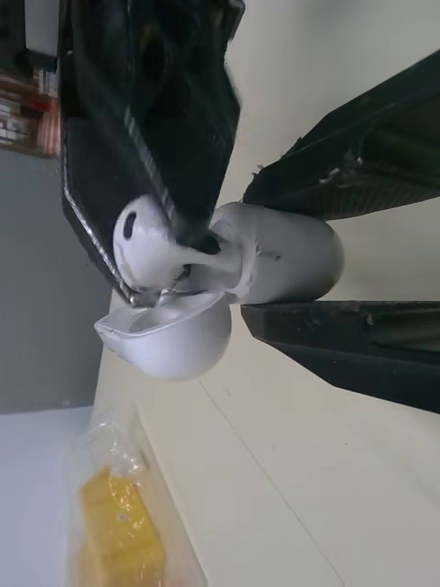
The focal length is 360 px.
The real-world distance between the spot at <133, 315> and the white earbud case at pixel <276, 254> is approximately 31 mm.
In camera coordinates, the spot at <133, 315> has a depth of 74 mm.
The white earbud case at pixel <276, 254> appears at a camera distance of 68 mm.
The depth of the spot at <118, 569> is 381 mm.
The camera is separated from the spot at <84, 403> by 829 mm.
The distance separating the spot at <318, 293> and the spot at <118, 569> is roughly 441 mm.
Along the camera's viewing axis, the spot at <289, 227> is 71 mm out.
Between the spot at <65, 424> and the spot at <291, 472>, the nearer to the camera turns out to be the spot at <291, 472>.
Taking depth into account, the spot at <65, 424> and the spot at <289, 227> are 846 mm apart.
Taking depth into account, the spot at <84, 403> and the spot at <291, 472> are 694 mm apart.
